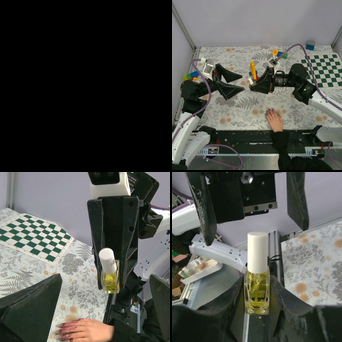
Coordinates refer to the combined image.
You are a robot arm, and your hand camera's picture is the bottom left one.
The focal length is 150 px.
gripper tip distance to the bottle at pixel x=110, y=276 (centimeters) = 3.0
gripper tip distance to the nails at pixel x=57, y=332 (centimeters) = 39.5
